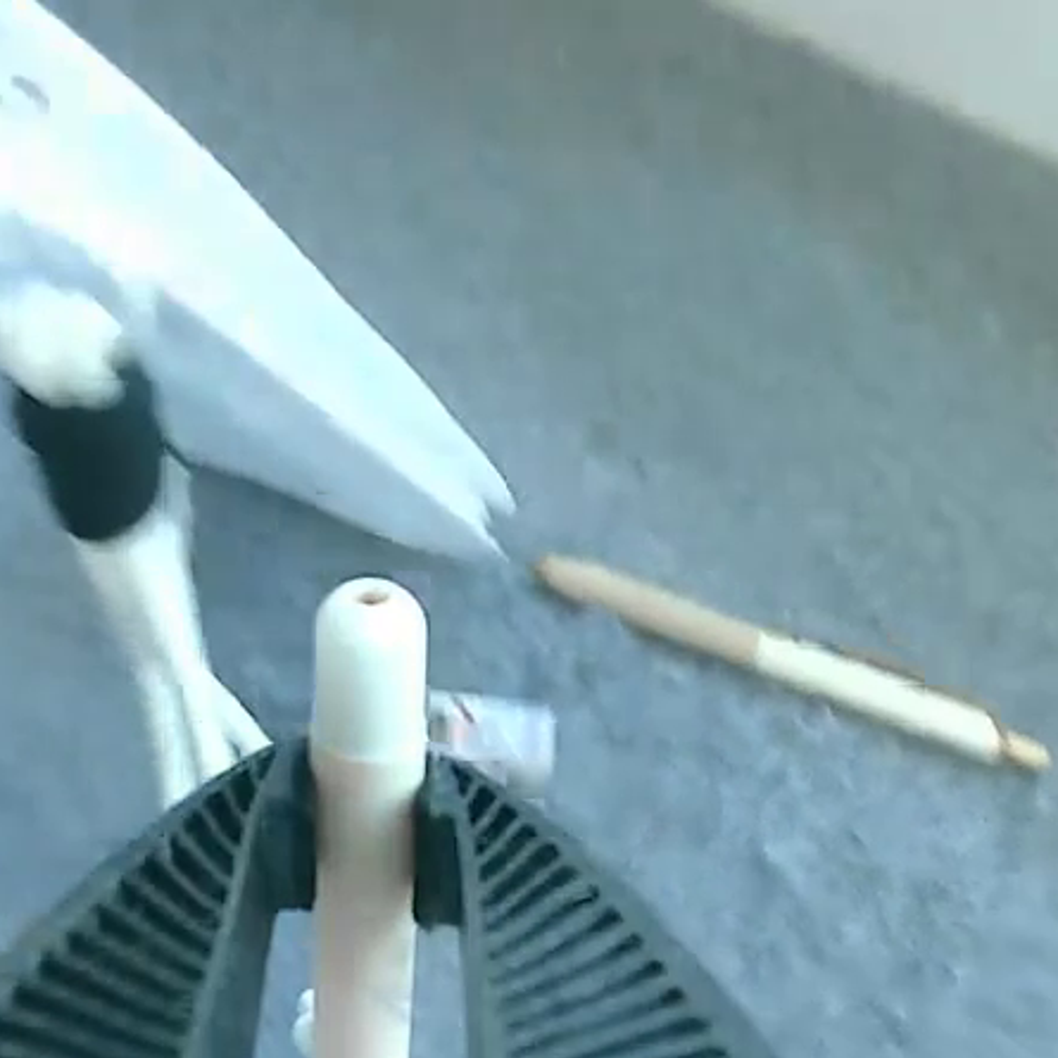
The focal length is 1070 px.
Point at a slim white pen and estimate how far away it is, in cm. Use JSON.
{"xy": [367, 761], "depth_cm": 12.0}
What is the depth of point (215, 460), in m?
0.322
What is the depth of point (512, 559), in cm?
32.1
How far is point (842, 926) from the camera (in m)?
0.264
